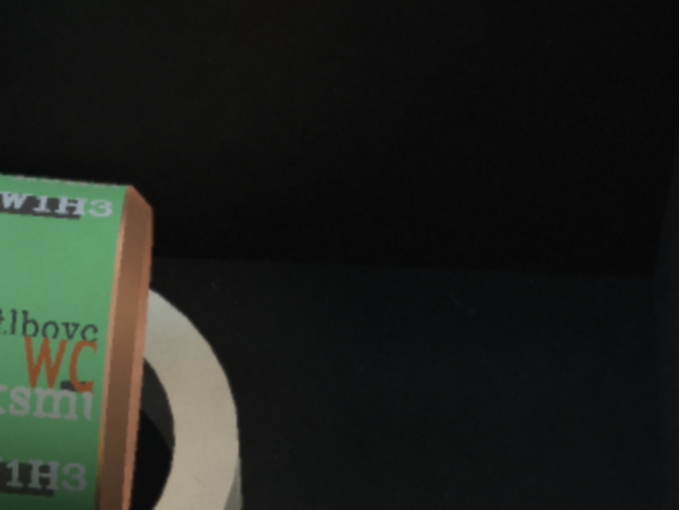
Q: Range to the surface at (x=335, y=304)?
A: 56 centimeters
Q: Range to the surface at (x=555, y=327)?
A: 56 centimeters
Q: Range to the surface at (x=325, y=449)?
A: 54 centimeters
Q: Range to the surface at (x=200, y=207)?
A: 56 centimeters
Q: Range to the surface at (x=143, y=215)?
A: 47 centimeters
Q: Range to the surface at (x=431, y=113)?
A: 53 centimeters
